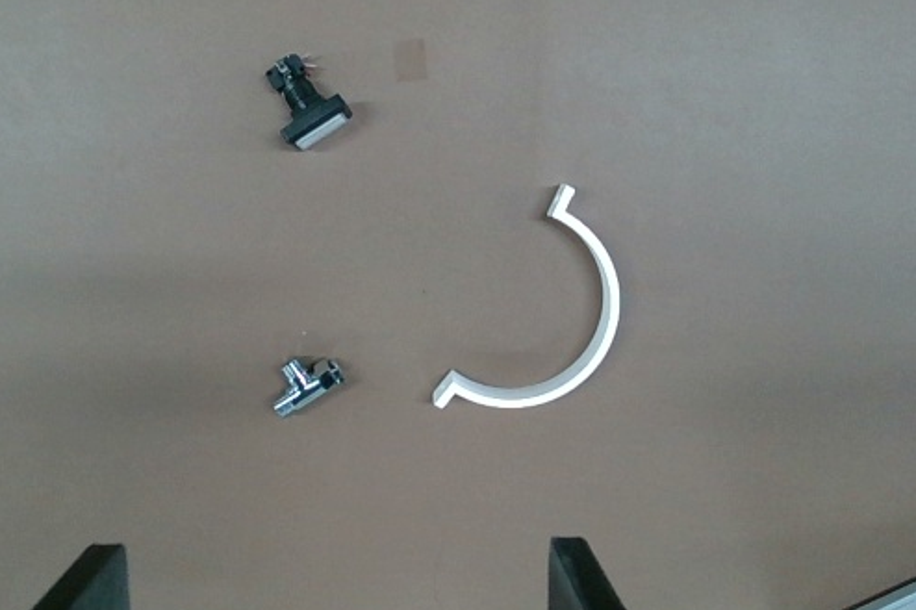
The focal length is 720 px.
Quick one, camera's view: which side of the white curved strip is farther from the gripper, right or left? Right.
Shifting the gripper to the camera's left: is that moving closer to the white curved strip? No.
